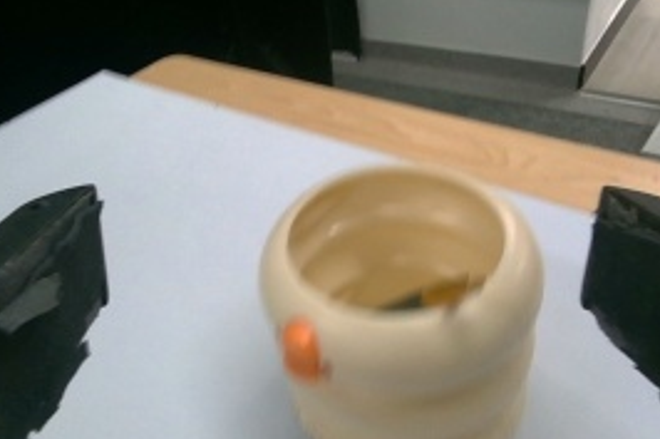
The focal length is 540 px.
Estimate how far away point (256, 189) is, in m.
0.40
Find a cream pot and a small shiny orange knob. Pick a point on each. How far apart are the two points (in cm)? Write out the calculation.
Cream pot: pixel (403, 323), depth ≈ 16.6 cm
Small shiny orange knob: pixel (301, 348), depth ≈ 17.2 cm
Offset across the image ≈ 3.3 cm
Depth offset = 17.2 − 16.6 = 0.6 cm
Distance = √(offset across the image² + depth offset²) = √(3.3² + 0.6²) = 3.4 cm
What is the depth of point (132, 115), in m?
0.53
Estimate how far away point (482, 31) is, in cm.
172.4
